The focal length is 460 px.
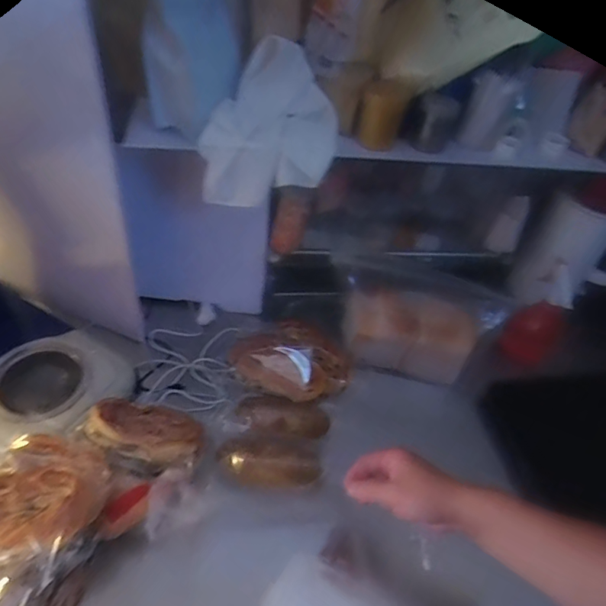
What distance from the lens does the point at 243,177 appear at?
64.4 centimetres

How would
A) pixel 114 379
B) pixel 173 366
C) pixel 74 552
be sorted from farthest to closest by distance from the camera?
pixel 173 366 > pixel 114 379 > pixel 74 552

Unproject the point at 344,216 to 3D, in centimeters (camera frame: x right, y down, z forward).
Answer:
(7.3, -15.3, 81.8)

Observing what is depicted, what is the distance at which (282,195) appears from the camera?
74.8 centimetres

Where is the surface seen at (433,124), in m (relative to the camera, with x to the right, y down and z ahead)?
(0.191, -0.262, 0.677)

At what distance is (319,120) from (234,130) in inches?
5.09

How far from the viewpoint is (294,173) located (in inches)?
25.09

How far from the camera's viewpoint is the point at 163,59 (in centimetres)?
57.4

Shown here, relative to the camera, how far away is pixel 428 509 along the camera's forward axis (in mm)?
493

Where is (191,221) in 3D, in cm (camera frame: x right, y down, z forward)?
(-19.3, -14.1, 80.3)

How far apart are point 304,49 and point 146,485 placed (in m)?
0.645

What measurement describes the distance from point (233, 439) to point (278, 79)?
524 mm

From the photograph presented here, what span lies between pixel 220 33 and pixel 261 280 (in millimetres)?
412

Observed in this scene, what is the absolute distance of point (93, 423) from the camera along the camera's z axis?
631mm

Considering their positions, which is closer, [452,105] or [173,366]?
[452,105]

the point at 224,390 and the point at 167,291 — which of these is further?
the point at 167,291

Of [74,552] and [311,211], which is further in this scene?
[311,211]

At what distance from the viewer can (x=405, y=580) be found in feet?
2.088

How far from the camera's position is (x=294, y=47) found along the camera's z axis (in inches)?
25.11

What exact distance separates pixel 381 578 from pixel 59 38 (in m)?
0.793

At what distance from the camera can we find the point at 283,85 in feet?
2.089

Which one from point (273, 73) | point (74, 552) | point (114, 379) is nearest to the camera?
point (74, 552)

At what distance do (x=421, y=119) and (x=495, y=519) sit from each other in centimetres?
53.7
